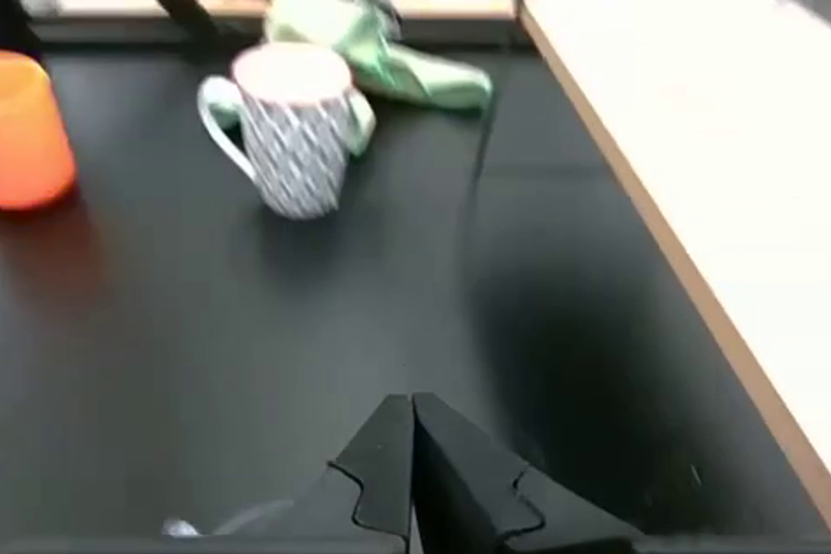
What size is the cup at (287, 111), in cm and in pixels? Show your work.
True size ~ 11.7 cm
Edge pixels: (241, 55), (343, 178)
Size in the image = sqrt((343 - 241)**2 + (178 - 55)**2) = 160 px
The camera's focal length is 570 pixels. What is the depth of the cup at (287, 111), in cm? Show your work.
Distance = focal length * true size / size in the image = 570 * 11.7 / 160 = 41.7 cm
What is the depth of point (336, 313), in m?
0.397
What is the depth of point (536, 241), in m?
0.455
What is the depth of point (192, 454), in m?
0.322
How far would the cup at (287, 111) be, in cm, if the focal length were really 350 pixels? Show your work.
Distance = focal length * true size / size in the image = 350 * 11.7 / 160 = 25.6 cm
